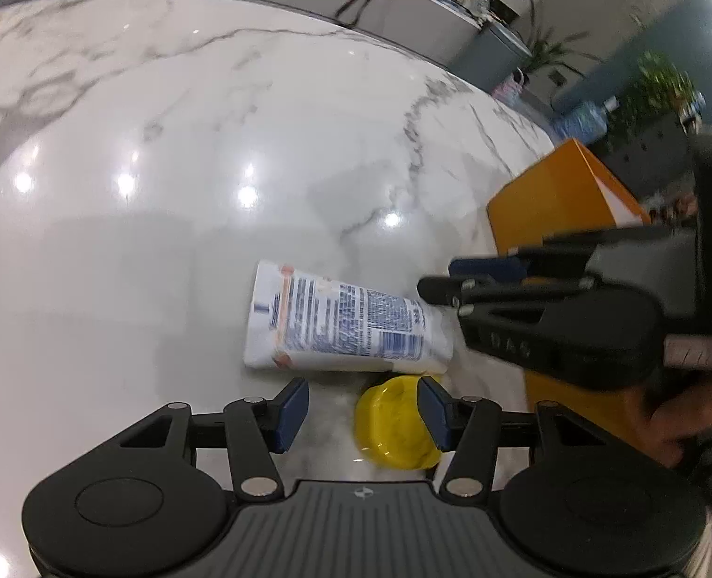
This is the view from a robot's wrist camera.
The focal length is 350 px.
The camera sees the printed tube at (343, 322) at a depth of eighteen centimetres.
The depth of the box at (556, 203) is twenty-five centimetres.
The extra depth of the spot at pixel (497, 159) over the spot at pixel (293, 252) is nineteen centimetres.
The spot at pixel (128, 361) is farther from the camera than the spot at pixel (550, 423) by six centimetres.
